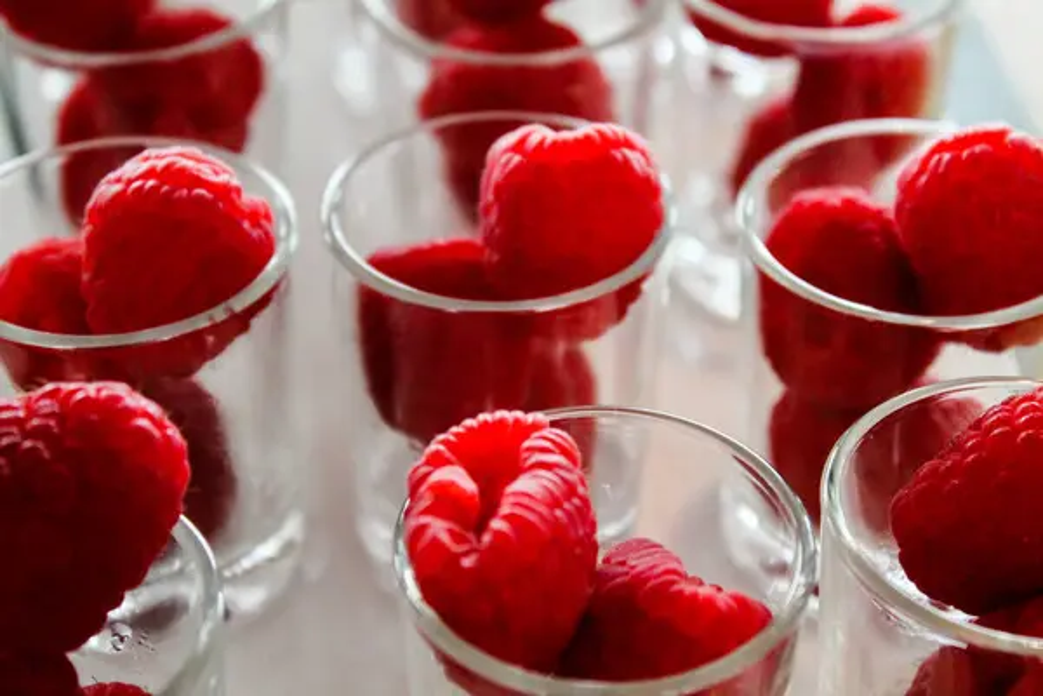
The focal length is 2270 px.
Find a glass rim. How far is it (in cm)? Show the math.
Location: (454, 303)
Opposite edges: (322, 206), (659, 258)
Size in pixels = sqrt((659 - 322)**2 + (258 - 206)**2) = 341 px
Real size ~ 4.4 cm
Distance from the camera = focal length * real size / size in pixels = 2270 * 4.4 / 341 = 29.3 cm
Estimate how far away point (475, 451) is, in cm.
25.0
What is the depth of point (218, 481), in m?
0.29
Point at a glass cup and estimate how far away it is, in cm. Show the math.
Location: (459, 336)
Opposite edges: (327, 187), (630, 503)
Size in pixels = sqrt((630 - 327)**2 + (503 - 187)**2) = 438 px
Real size ~ 5.7 cm
Distance from the camera = focal length * real size / size in pixels = 2270 * 5.7 / 438 = 29.5 cm
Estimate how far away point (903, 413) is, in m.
0.26
